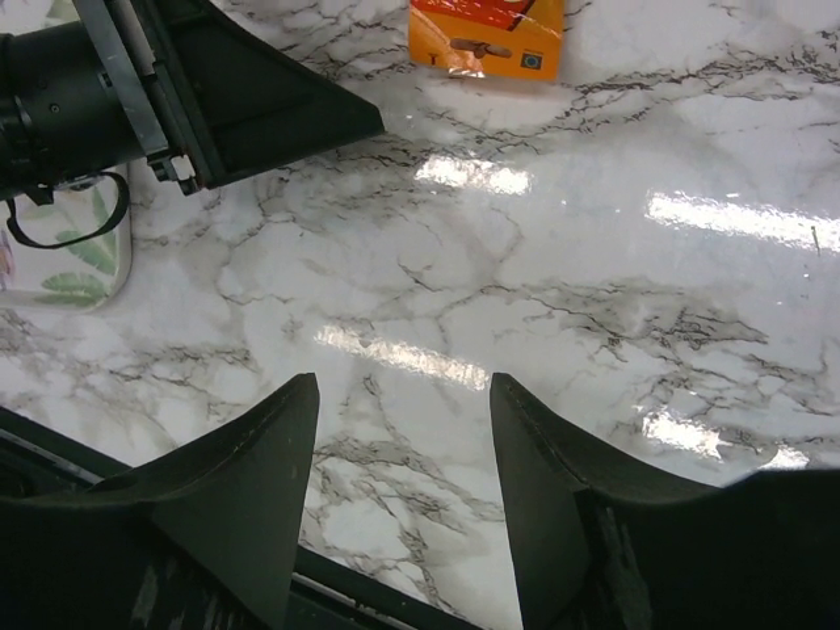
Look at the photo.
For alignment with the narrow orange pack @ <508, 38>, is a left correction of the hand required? no
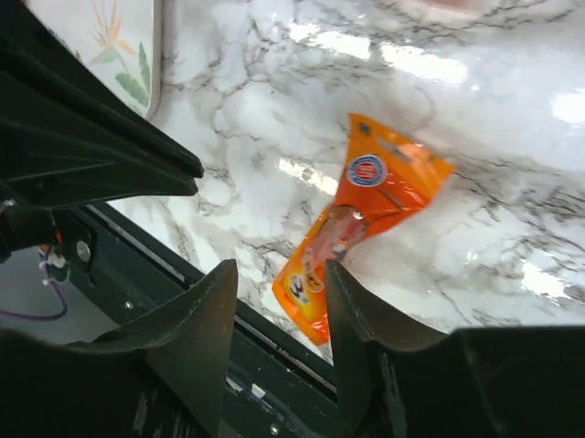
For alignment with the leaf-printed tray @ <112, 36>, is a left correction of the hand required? yes
